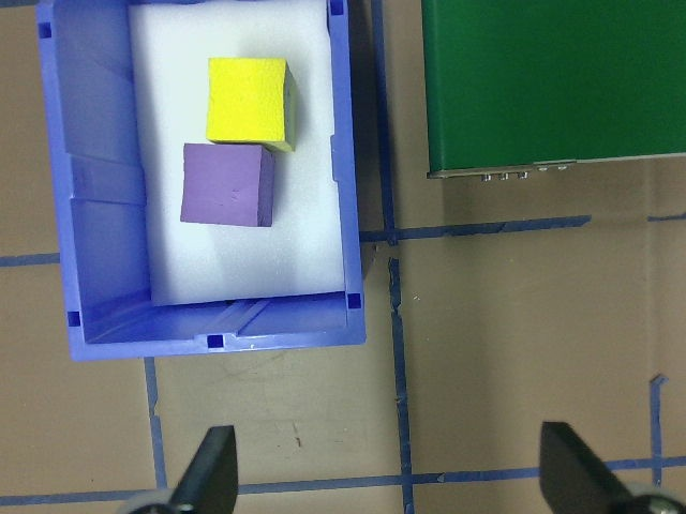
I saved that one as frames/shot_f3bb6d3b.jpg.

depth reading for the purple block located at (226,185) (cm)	37
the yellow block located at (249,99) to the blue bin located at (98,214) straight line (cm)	14
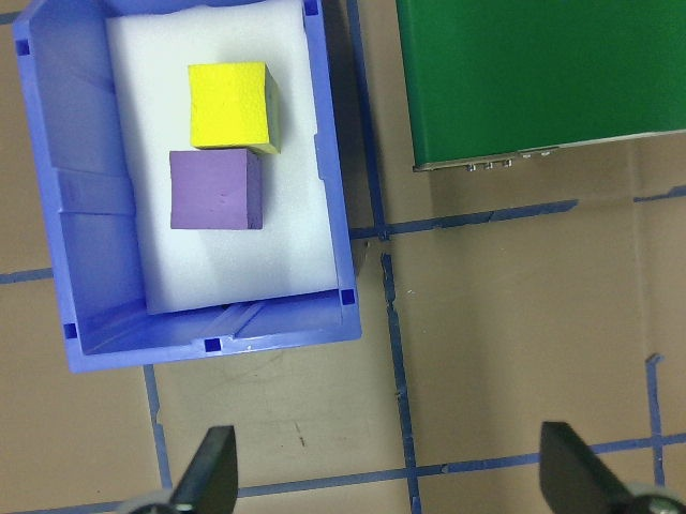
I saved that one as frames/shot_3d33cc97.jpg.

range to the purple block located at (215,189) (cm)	37
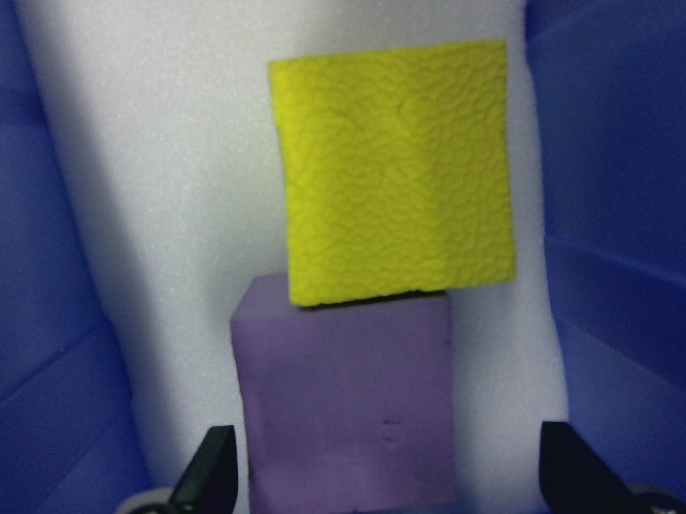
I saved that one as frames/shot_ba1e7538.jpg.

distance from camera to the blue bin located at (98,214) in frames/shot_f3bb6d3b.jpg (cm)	37
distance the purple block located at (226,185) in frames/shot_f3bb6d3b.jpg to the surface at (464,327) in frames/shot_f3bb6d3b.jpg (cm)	25
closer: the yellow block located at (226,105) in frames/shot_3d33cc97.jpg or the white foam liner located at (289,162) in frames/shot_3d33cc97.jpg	yellow block
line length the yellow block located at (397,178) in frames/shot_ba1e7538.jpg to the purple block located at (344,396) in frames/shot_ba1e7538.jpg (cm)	6
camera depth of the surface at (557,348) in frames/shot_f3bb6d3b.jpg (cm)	47
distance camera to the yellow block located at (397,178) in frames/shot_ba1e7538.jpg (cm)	12
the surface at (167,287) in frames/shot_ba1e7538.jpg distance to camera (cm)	19
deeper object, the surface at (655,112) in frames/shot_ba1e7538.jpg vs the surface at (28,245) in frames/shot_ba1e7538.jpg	surface at (28,245) in frames/shot_ba1e7538.jpg
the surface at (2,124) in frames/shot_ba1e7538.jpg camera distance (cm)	15
